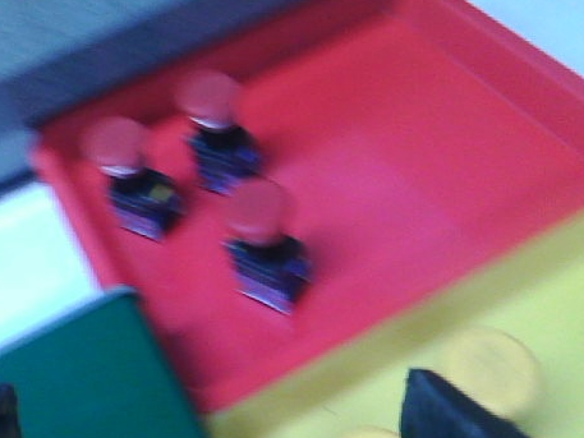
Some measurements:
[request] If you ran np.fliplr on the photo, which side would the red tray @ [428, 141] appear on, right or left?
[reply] left
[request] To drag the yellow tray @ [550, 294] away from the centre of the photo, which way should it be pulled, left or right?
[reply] right
